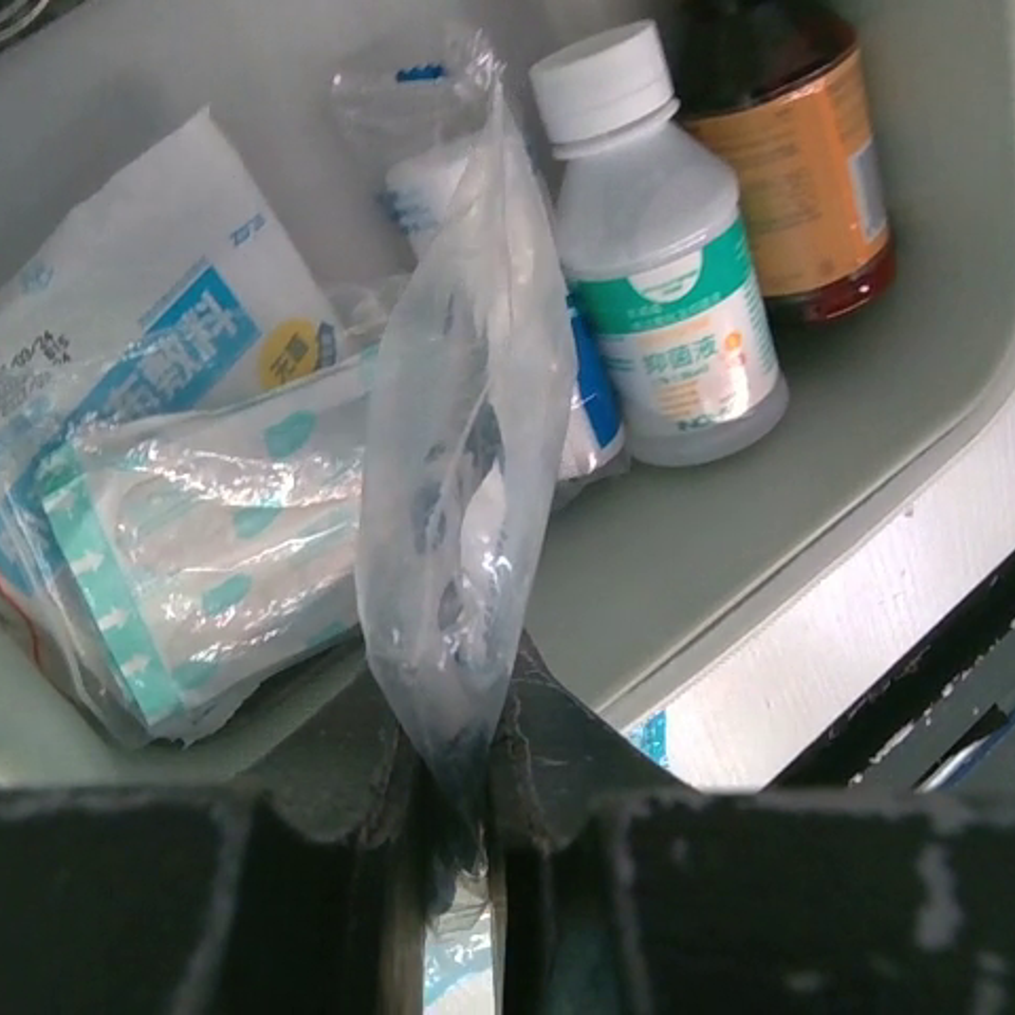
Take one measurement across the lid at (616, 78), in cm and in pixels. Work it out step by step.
True size ≈ 2.8 cm
Opposite edges: (538, 105), (664, 63)
Size in pixels = √((664 − 538)² + (105 − 63)²) = 133 px
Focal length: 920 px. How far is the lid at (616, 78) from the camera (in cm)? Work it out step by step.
Distance from the camera = focal length × true size / size in pixels = 920 × 2.8 / 133 = 19.4 cm
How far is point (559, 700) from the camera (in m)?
0.099
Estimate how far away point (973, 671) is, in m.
0.429
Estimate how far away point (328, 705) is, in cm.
9.9
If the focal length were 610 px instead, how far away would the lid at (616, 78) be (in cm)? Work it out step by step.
Distance from the camera = focal length × true size / size in pixels = 610 × 2.8 / 133 = 12.8 cm
